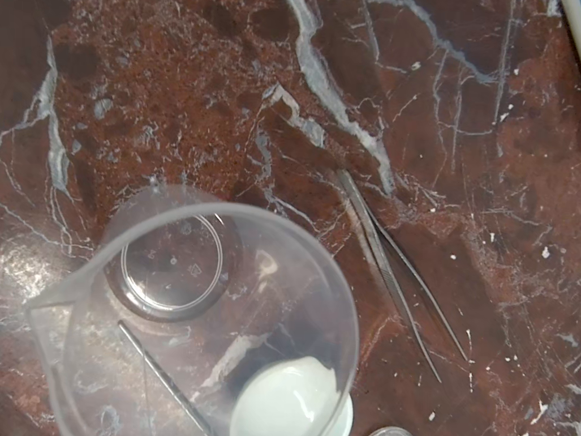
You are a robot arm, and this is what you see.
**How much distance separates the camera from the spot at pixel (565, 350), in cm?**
28.8 centimetres.

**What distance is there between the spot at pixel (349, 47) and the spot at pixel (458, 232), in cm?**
11.2 centimetres.

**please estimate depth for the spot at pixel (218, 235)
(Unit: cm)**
17.9 centimetres.

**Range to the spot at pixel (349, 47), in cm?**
19.1 centimetres.

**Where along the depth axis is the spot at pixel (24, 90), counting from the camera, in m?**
0.138 metres.

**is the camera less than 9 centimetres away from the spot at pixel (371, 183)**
No.

